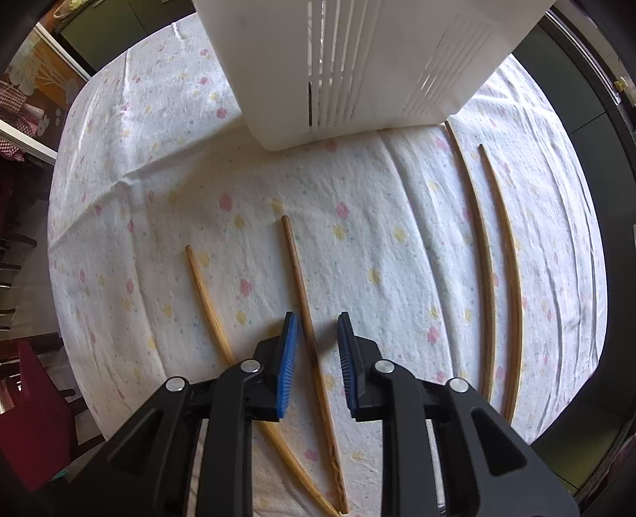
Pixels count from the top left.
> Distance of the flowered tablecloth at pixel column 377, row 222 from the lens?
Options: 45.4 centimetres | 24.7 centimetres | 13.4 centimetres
13.4 centimetres
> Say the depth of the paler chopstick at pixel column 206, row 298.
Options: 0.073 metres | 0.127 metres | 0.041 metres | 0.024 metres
0.127 metres
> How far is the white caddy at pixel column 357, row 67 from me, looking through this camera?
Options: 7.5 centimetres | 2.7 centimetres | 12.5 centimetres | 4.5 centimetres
7.5 centimetres
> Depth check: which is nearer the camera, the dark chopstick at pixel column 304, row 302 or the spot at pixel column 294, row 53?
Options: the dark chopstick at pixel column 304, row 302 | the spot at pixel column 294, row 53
the spot at pixel column 294, row 53
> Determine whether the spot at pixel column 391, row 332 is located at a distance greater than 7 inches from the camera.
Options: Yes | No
No
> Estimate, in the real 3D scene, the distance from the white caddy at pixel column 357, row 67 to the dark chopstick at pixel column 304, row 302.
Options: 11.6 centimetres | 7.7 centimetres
11.6 centimetres
